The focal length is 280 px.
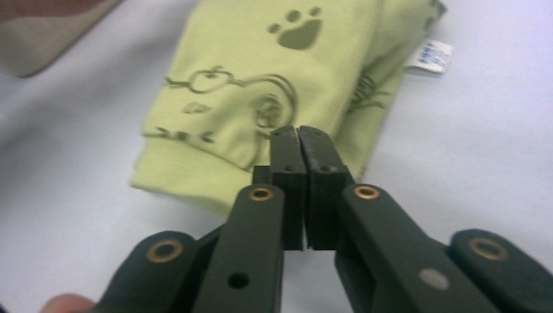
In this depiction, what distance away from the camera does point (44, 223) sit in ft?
0.547

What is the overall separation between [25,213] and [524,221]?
25.8cm

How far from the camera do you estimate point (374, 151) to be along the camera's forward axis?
132 millimetres

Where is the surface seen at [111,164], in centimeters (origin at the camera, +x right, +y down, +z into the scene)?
(-10.3, 0.5, 17.7)

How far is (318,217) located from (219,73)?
0.323ft

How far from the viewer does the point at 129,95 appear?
21.2 cm

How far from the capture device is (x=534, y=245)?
0.317 ft

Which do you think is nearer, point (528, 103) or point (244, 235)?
point (244, 235)

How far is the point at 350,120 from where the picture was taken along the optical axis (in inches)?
5.31

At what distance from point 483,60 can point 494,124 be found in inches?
1.63

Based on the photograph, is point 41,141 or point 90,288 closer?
point 90,288

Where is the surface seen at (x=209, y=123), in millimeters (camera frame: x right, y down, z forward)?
(-30, -15, 128)

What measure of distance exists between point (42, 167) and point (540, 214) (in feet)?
0.904

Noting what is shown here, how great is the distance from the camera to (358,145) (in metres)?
0.125

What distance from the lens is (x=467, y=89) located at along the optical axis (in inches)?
5.37

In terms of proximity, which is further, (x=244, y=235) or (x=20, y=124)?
(x=20, y=124)

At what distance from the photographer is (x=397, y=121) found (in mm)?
138

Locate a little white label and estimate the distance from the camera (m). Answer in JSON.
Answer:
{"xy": [431, 55], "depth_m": 0.154}
